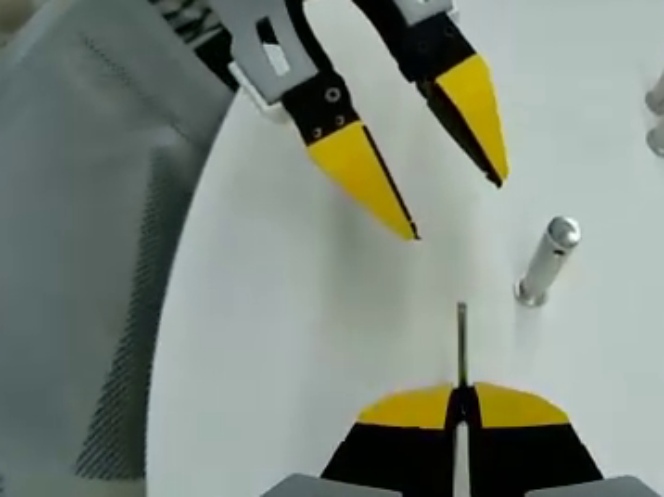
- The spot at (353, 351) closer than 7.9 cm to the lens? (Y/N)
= N
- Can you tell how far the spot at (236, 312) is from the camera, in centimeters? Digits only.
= 21.4
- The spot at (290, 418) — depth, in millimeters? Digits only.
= 181
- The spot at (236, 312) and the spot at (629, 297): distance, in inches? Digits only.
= 8.3
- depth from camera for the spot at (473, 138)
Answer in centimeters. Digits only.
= 13.1
